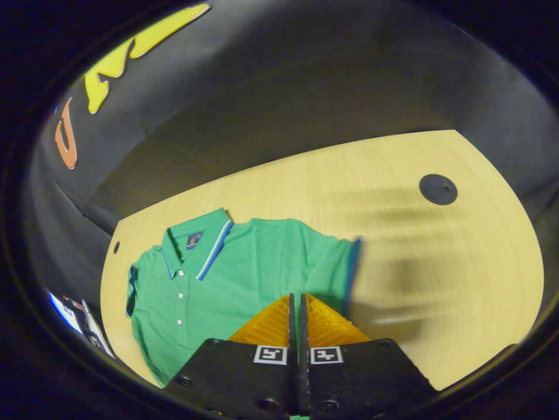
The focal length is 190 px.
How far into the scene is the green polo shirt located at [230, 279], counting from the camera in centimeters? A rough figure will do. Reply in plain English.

22 cm, roughly.

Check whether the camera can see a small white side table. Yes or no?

No.

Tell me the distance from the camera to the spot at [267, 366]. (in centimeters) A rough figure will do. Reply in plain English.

The spot at [267, 366] sits about 5 cm away.

